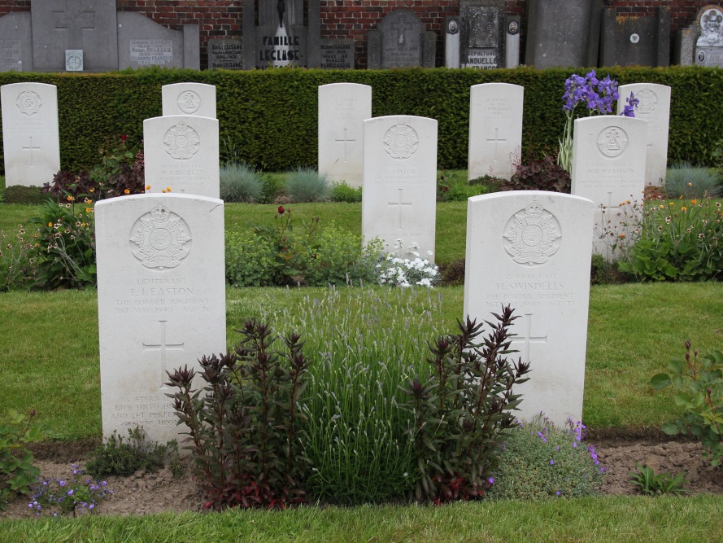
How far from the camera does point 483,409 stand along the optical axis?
12.5 ft

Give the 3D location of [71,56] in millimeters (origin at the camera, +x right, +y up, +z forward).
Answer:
(-6209, 4591, 18181)

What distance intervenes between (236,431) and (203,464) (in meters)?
0.26

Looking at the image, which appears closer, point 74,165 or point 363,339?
point 363,339

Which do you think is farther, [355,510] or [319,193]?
[319,193]

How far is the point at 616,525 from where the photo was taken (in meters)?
3.50

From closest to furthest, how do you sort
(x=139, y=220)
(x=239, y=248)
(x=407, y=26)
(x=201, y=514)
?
(x=201, y=514)
(x=139, y=220)
(x=239, y=248)
(x=407, y=26)

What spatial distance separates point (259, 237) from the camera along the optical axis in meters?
7.94

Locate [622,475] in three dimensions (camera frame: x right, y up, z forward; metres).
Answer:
(1.29, -1.01, 4.25)

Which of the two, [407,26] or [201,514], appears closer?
[201,514]

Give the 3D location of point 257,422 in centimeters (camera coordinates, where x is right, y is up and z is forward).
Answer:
(-45, -65, 367)

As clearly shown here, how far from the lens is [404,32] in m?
19.0

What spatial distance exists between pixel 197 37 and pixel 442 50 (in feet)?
18.4

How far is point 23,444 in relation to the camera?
4.43 m

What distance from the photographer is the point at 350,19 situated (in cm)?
2028

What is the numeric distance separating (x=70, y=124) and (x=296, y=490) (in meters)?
11.6

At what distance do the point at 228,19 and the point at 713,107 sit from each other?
11.2 metres

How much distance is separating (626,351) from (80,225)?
464 cm

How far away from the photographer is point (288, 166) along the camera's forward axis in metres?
14.4

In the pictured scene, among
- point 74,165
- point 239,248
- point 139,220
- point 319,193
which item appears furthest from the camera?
point 74,165

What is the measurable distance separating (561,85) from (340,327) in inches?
436

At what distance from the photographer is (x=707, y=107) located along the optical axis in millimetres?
14331

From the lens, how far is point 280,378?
12.4ft
